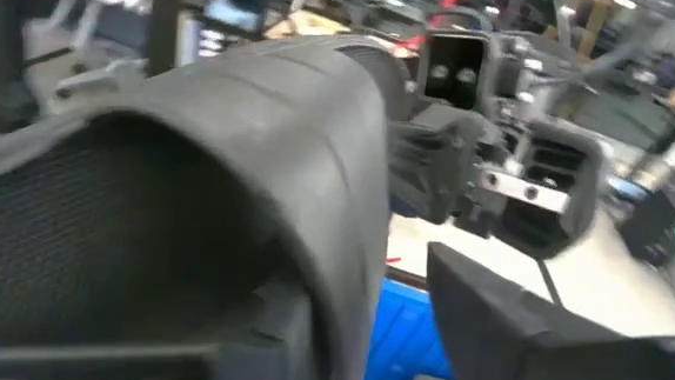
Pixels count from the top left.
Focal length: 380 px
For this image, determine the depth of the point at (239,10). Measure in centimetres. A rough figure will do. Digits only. 205
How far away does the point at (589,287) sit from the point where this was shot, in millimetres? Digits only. 2597
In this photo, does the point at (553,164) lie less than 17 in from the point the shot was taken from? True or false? True.
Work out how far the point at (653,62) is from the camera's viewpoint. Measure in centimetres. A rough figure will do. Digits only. 437
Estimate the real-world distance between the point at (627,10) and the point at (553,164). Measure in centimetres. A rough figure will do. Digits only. 580
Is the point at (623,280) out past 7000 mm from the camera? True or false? False.
